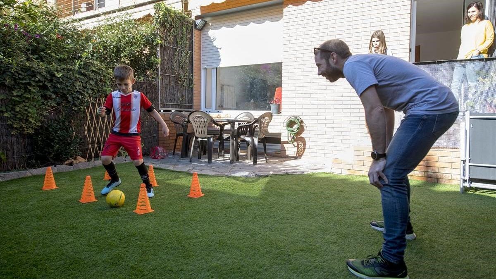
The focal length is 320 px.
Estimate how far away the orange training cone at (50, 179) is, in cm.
443.4
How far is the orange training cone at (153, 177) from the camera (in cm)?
463.7
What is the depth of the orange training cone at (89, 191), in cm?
379.7
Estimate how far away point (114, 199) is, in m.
3.496
